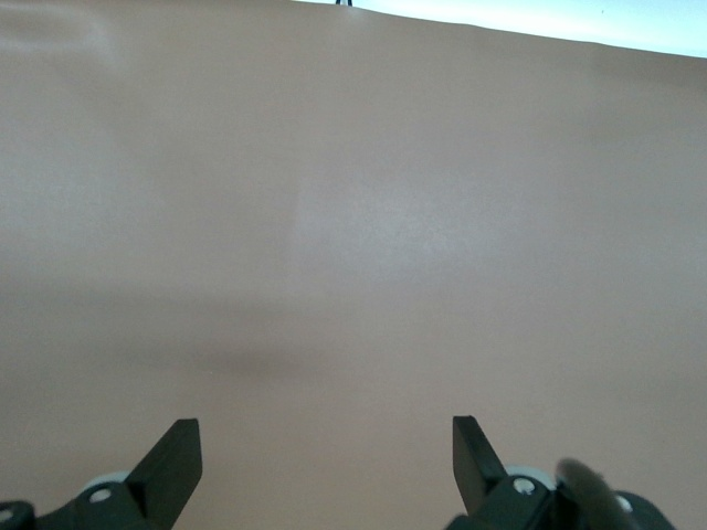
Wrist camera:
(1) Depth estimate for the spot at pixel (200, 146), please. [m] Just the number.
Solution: 0.624
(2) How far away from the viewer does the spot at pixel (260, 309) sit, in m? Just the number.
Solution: 0.635
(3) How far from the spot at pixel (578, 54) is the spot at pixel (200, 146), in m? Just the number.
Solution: 0.588
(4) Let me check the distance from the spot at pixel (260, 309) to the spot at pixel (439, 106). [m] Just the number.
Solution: 0.405
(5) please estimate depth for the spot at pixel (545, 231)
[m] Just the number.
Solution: 0.652
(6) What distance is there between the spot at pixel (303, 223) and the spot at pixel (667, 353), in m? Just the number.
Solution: 0.605
